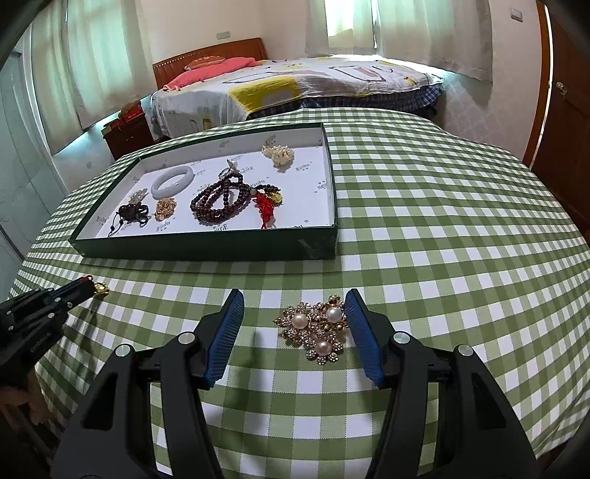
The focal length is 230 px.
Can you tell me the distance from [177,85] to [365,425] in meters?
2.322

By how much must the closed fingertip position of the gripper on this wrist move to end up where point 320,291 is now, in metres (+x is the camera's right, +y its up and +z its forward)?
(0.017, -0.001, 0.025)

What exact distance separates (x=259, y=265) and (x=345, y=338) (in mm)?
86

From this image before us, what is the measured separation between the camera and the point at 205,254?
0.581 ft

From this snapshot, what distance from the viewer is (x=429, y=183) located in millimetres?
227

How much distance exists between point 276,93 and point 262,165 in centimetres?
42.5

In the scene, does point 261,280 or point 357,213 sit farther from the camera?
point 357,213

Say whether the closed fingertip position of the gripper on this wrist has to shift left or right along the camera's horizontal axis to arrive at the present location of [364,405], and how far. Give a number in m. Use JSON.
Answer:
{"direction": "right", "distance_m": 0.038}

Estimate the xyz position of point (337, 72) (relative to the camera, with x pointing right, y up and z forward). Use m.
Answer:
(0.176, 0.678, 0.742)

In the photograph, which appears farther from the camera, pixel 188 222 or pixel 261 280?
pixel 188 222

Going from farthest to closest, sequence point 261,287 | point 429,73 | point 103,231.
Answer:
point 429,73 > point 103,231 > point 261,287

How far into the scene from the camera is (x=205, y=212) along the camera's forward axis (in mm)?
218

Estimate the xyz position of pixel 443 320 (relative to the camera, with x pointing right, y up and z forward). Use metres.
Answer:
(0.102, -0.056, 0.124)

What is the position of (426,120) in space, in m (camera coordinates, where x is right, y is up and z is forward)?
(0.320, 0.286, 0.432)

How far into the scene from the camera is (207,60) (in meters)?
1.597

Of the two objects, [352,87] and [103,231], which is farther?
[352,87]

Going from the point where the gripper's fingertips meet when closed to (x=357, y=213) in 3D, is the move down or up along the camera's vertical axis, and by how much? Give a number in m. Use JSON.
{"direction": "up", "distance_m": 0.059}

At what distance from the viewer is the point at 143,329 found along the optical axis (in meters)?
0.142

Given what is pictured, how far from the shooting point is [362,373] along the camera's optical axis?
0.112m

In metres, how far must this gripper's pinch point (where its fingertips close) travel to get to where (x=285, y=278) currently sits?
0.038

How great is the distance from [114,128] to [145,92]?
0.519 m

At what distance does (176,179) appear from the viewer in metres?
0.299

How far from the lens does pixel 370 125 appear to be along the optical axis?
34.3cm

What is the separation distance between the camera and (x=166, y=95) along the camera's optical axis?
124.0 centimetres

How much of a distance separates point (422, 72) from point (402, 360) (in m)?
1.716

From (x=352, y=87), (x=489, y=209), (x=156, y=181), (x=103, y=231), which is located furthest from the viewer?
(x=352, y=87)

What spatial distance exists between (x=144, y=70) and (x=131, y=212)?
2396mm
